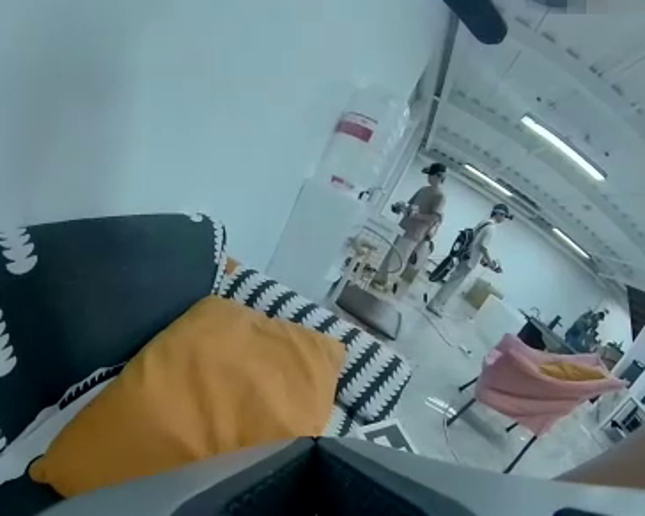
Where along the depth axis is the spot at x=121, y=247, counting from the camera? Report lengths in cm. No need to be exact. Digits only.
41
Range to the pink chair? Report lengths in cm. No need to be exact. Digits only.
112
